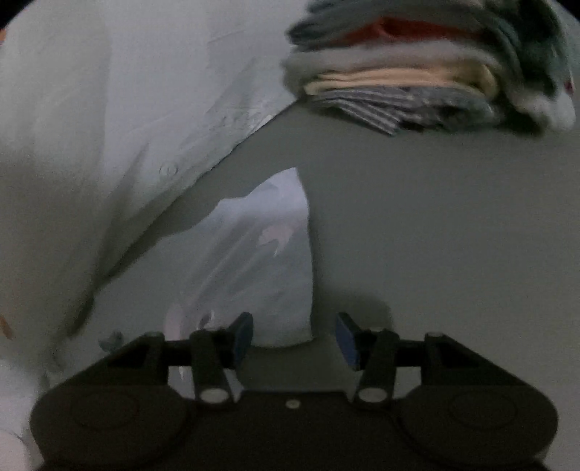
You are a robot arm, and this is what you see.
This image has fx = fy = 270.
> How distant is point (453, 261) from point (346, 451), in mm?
155 millimetres
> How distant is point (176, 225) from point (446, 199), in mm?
325 millimetres
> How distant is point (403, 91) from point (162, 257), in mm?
335 millimetres
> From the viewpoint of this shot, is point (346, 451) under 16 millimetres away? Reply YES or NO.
NO
